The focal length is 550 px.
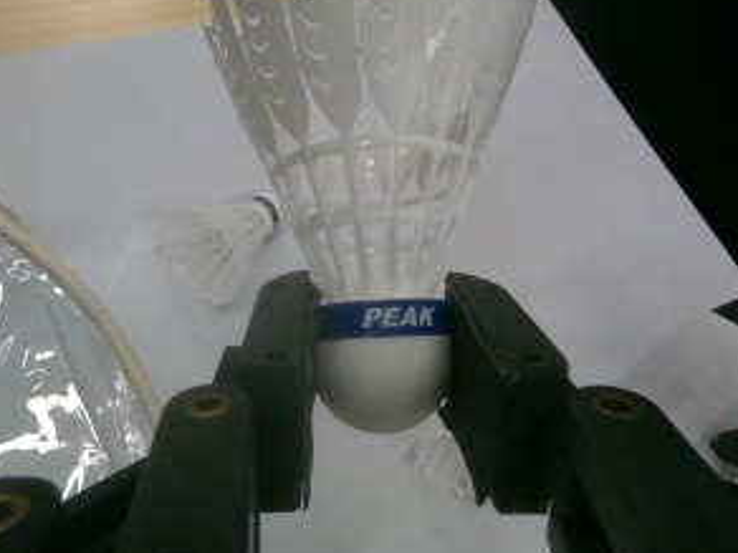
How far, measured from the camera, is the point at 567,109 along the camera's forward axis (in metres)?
0.537

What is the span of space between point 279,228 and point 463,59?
1.006 feet

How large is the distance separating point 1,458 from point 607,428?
30.0 cm

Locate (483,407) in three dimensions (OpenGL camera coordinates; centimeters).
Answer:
(1.6, -1.9, -7.9)

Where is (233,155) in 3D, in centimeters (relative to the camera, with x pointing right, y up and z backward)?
(-9.5, 8.5, -37.9)

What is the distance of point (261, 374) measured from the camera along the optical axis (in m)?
0.072

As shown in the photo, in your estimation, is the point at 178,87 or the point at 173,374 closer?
the point at 173,374

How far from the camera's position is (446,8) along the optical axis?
0.073m

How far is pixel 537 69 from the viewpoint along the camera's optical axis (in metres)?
0.543

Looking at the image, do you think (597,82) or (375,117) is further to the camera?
(597,82)

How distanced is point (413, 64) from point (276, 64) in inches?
0.70

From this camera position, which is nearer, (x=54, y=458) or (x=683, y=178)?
(x=54, y=458)

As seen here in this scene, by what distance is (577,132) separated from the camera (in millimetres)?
532

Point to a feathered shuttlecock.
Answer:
(382, 147)

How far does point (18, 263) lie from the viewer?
11.70 inches

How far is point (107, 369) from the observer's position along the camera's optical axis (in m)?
0.297

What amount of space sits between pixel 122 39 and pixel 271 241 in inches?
7.13

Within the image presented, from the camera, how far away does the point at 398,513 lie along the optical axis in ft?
1.099
